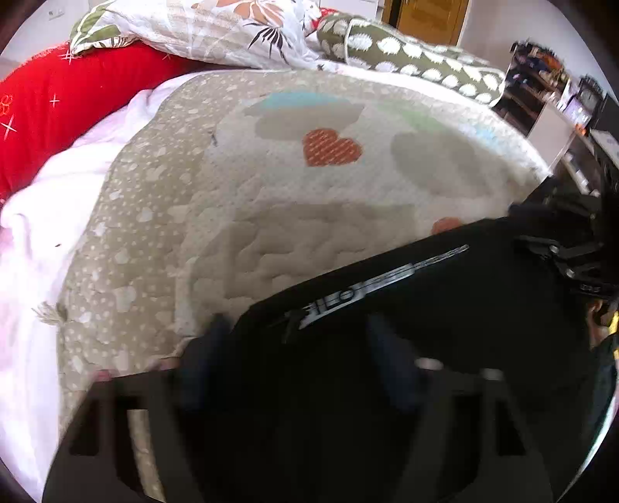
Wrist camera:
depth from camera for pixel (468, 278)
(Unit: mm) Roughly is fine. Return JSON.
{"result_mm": 126}
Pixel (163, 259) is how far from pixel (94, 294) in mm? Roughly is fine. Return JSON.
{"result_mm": 56}
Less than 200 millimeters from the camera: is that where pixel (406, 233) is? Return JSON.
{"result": true}
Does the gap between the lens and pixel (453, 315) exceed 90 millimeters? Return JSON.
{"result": true}
